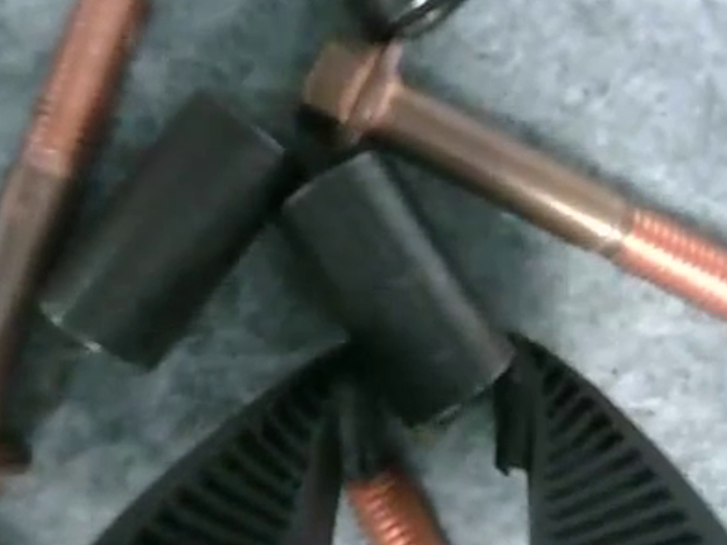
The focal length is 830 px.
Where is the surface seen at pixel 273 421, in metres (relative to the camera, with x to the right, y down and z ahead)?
(-0.011, 0.018, 0.105)

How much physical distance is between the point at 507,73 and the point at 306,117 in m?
0.031

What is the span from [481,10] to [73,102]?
58 millimetres

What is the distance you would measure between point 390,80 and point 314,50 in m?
0.016

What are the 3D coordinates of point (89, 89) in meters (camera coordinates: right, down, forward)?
(-0.036, -0.025, 0.115)

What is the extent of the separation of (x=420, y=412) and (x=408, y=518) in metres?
0.016

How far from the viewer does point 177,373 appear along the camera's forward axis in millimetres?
123

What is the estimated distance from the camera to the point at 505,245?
0.122m

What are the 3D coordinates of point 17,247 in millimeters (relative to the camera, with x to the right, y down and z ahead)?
(-44, -3, 114)

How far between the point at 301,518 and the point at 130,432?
0.038m

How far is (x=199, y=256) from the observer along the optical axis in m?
0.109

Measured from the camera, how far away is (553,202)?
0.114 m

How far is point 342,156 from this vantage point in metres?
0.120

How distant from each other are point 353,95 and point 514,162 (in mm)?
24

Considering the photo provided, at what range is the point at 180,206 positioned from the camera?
0.109 metres

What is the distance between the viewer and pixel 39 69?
0.401 ft

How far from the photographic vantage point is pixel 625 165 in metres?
0.122

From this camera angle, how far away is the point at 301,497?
0.319 ft
